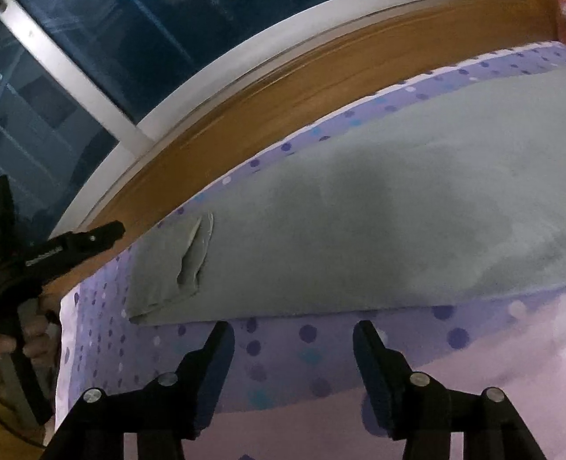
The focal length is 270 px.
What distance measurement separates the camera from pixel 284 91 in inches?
12.41

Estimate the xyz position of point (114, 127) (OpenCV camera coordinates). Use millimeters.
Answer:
(-291, -186, 384)

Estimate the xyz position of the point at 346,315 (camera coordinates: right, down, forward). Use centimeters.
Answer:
(4.2, 5.7, 17.3)

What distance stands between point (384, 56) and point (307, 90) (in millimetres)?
115

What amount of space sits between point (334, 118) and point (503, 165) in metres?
0.195

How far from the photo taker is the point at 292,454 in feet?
0.422

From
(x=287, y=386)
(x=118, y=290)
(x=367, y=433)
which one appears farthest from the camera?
(x=118, y=290)

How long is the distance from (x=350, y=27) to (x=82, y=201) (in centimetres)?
59.8

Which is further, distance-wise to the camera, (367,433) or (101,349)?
(101,349)

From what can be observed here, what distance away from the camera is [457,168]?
18.2 centimetres

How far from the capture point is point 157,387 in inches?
2.76

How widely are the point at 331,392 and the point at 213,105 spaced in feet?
1.289

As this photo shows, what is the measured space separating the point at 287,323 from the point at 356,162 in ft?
0.511

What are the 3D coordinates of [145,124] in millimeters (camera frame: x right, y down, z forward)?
(-235, -187, 402)

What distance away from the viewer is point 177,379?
7.5cm

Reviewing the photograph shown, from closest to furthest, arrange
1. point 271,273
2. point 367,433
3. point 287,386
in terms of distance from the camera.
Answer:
point 367,433 → point 287,386 → point 271,273

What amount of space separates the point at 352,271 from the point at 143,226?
0.364 metres

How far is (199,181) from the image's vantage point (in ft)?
1.250

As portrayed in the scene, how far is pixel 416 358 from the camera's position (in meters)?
0.132

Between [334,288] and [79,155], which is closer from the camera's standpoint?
[334,288]

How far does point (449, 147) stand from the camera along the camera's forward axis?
194 mm

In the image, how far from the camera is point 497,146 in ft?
0.550

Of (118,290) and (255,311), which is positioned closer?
(255,311)
